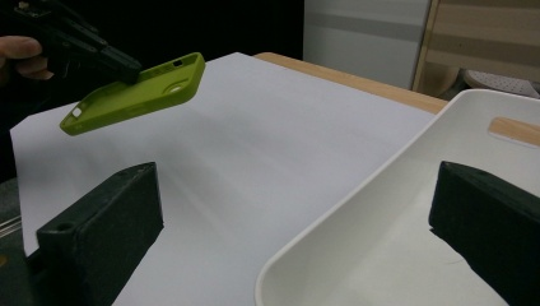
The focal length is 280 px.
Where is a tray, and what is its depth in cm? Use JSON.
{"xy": [366, 258], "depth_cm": 22.4}
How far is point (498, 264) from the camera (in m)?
0.071
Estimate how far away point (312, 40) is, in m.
1.789
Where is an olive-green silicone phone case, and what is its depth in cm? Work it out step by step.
Location: (166, 86)
Edges: (61, 122), (202, 72)
Size in the image = sqrt((202 - 61)**2 + (122 - 72)**2) = 150 px
Physical size ~ 15.7 cm
Distance from the camera = focal length * physical size / size in the image = 280 * 15.7 / 150 = 29.3 cm
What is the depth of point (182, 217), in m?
0.283
